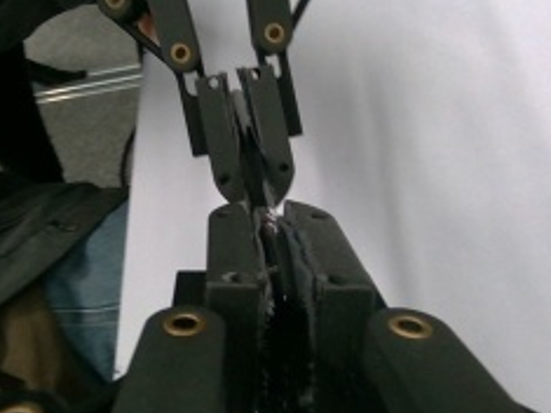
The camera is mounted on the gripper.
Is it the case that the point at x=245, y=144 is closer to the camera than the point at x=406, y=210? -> Yep.
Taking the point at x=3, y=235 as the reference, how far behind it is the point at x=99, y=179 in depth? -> 77.1 cm.
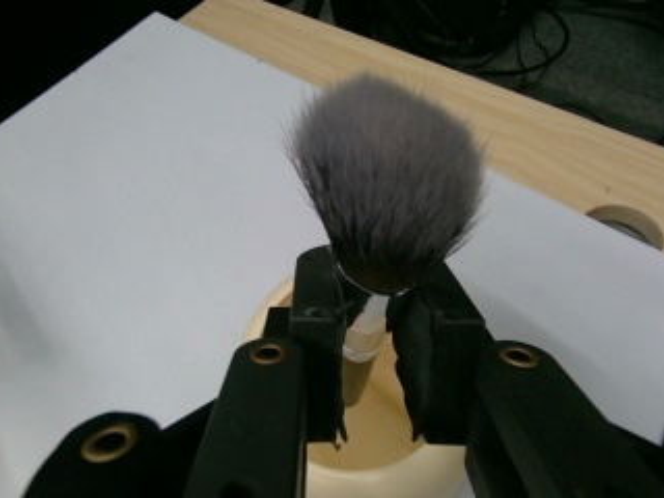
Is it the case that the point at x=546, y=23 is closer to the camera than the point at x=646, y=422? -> Nope.
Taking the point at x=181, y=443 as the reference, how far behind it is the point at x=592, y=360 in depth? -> 18.0 cm.
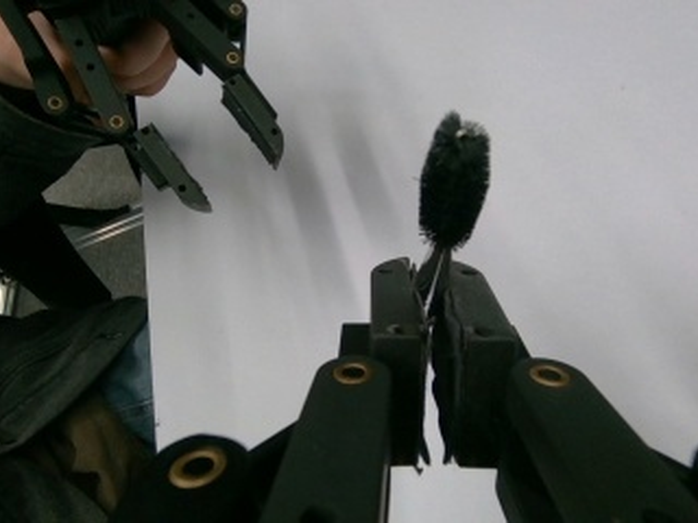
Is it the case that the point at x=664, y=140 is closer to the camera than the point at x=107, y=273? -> Yep.
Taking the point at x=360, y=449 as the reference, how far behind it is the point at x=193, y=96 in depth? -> 35.4 cm.
